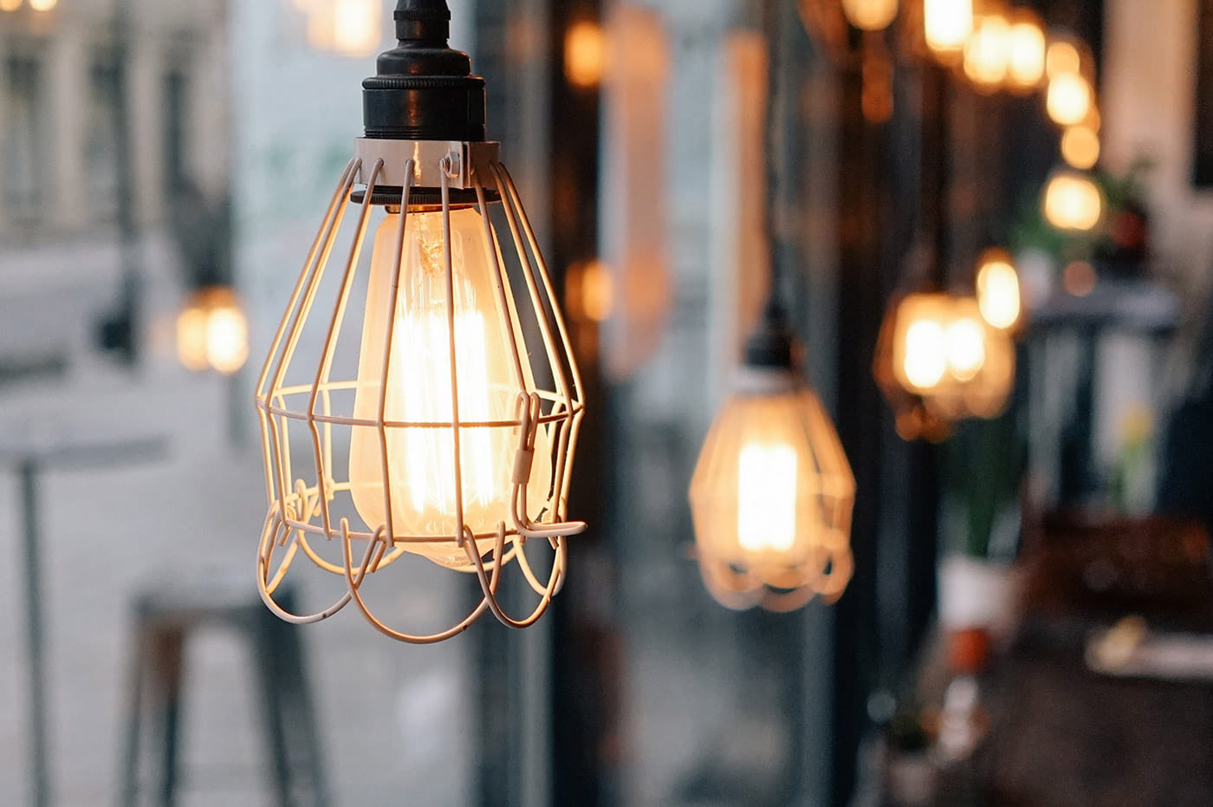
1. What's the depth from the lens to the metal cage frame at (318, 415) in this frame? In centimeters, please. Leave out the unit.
75.0
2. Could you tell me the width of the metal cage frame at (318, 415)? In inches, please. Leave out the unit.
4.8
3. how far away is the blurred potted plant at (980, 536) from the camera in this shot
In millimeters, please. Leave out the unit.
2947
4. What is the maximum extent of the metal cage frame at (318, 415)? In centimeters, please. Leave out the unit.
18.6
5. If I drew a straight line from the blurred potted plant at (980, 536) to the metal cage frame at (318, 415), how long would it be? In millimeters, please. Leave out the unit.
2296
